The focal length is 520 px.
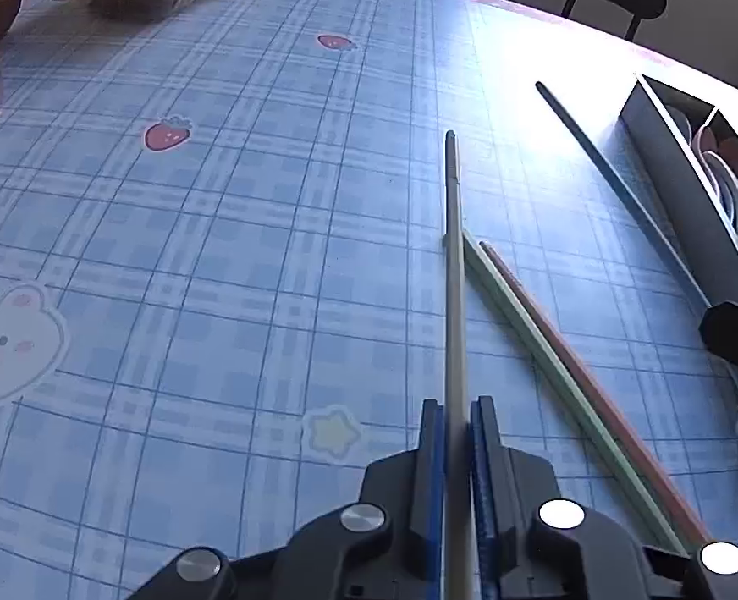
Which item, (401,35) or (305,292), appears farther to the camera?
(401,35)

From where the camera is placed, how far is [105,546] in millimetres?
131

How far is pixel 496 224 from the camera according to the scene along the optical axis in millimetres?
249

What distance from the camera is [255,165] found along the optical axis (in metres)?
0.245

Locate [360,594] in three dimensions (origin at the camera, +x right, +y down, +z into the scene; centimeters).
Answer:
(-0.3, 4.3, 6.9)

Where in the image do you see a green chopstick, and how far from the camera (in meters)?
[555, 373], 0.193 meters

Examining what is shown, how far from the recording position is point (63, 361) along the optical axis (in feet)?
0.540

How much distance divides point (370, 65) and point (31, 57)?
249 millimetres

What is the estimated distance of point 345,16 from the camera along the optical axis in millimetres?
382

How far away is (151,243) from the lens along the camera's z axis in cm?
20.5

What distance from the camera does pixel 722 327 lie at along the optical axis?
0.144 metres

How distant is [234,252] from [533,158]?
7.43 inches

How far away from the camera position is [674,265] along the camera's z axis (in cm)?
25.9

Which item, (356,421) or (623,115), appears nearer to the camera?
(356,421)

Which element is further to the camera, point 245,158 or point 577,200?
point 577,200

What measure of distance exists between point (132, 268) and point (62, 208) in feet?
0.181

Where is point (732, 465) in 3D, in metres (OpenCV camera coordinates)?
(0.156, 0.076, 0.180)

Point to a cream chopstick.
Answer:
(455, 288)

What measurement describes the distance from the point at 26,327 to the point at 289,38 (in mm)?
270
